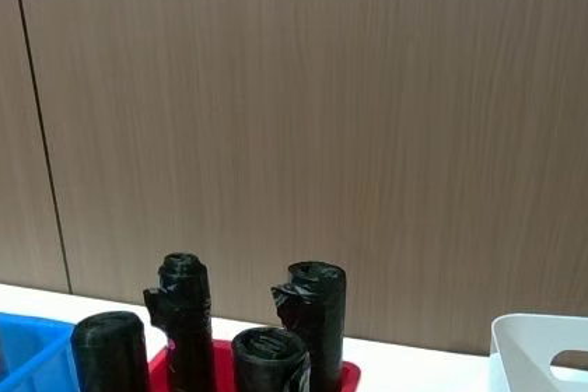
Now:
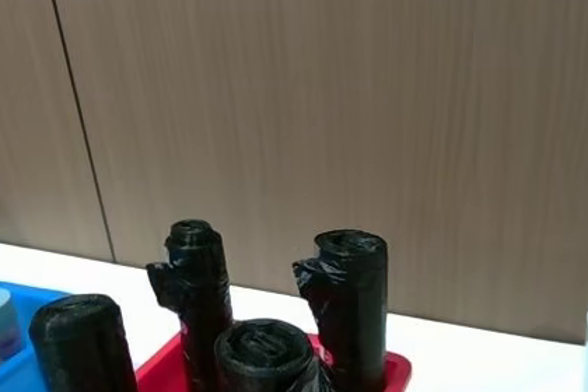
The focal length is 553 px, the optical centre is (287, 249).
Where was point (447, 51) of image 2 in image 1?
[381, 120]
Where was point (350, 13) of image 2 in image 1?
[303, 85]
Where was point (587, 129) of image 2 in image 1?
[486, 185]
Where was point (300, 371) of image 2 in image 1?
[300, 362]
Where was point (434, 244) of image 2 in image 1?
[369, 275]
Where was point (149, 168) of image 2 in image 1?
[113, 207]
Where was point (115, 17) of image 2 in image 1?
[90, 73]
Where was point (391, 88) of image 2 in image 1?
[335, 147]
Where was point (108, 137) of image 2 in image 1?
[74, 178]
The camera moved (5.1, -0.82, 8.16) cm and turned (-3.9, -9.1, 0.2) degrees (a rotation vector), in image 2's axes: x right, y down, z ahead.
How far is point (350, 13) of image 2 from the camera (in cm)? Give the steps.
Match in image 1: (303, 85)
Lens distortion: small
With the camera's turn undone = (303, 85) rotated by (3.9, 9.1, -0.2) degrees = (393, 40)
Disparity in x = 393 - 350 = 43 px
Pixels from centre = 393 - 287 = 106 px
Depth = (focal length * move right - pixels from centre * move ahead) / disparity = (553 * 5.1 - 106 * 8.16) / 43 = (2820.3 - 864.96) / 43 = 1955.34 / 43 = 45.5 cm
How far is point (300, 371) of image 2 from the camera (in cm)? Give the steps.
Match in image 1: (300, 362)
Lens distortion: small
With the camera's turn undone = (300, 362) rotated by (3.9, 9.1, -0.2) degrees = (389, 325)
Disparity in x = 389 - 300 = 89 px
Pixels from centre = 389 - 287 = 102 px
Depth = (focal length * move right - pixels from centre * move ahead) / disparity = (553 * 5.1 - 102 * 8.16) / 89 = (2820.3 - 832.32) / 89 = 1987.98 / 89 = 22.3 cm
